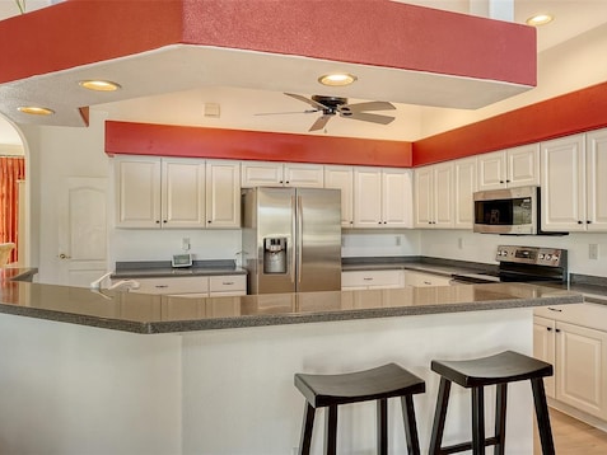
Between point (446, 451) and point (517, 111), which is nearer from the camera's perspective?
point (446, 451)

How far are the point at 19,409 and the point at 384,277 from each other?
3709 millimetres

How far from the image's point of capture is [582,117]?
3257 millimetres

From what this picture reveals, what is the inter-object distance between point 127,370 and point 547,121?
11.1ft

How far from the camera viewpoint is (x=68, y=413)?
2006 mm

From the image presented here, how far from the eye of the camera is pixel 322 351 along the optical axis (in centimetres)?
201

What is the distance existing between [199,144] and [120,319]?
3.33m

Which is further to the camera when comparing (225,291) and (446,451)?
(225,291)

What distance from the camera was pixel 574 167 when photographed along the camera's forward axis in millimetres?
3376

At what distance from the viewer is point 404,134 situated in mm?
5678

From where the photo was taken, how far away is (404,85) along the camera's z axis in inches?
75.1

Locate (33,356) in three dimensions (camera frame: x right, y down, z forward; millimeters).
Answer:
(-1224, 586, 2084)

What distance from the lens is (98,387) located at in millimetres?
1953

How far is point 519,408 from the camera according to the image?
2334mm

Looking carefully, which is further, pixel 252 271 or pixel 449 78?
pixel 252 271

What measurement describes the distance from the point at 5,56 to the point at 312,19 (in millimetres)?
1187

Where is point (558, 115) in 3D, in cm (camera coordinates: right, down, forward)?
(191, -84, 345)

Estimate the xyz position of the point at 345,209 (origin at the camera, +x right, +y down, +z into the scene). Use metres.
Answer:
(0.47, -0.21, 5.14)

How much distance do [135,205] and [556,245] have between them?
385cm

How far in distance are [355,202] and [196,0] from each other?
389 cm

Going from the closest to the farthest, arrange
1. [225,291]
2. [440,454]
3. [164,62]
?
[164,62]
[440,454]
[225,291]

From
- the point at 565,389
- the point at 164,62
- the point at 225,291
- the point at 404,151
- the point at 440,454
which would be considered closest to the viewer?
the point at 164,62

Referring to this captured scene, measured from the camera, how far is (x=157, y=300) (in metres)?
1.96
